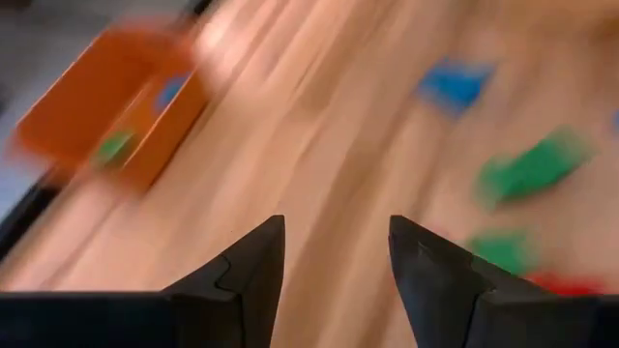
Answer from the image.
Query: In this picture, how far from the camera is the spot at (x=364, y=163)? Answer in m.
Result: 0.301 m
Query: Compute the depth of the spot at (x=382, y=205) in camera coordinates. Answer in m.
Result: 0.276 m
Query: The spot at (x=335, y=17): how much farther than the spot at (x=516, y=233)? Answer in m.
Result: 0.180 m
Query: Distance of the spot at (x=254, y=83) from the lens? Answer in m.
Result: 0.393 m
